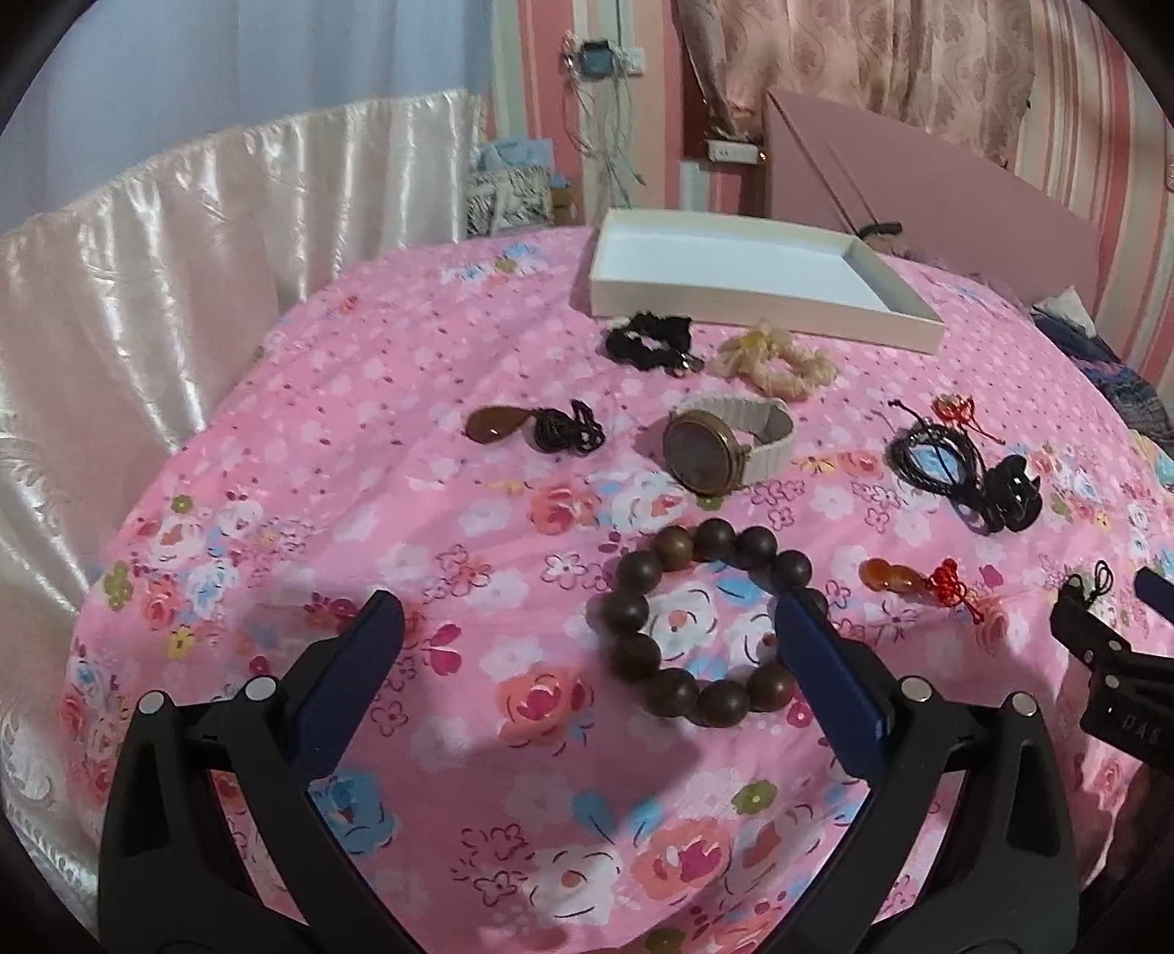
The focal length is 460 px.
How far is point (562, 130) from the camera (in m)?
1.03
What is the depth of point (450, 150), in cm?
61.4
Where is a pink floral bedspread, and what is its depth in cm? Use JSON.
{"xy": [507, 796], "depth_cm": 13.0}
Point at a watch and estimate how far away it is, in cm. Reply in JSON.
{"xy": [706, 459], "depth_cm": 21.5}
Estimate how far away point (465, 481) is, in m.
0.24
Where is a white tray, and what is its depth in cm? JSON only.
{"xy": [727, 269], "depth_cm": 42.8}
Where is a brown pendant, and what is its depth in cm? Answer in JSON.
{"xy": [486, 425], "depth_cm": 26.3}
